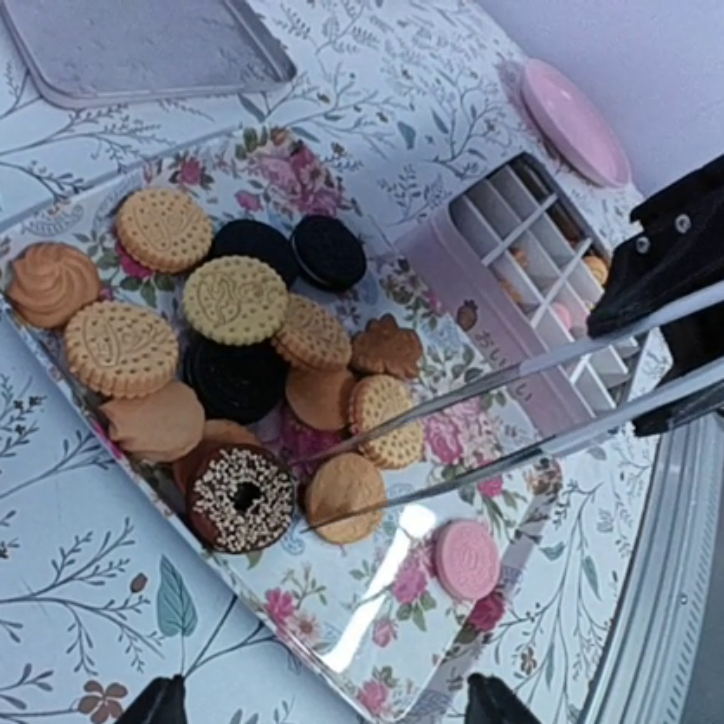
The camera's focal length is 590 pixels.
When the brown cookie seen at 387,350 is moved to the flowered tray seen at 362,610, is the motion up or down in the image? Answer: down
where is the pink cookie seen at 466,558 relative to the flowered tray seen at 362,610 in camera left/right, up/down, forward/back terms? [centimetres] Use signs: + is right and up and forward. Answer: (5.8, 1.4, 3.8)
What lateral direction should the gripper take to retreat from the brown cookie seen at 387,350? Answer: left
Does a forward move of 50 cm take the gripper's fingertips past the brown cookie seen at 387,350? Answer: Yes.
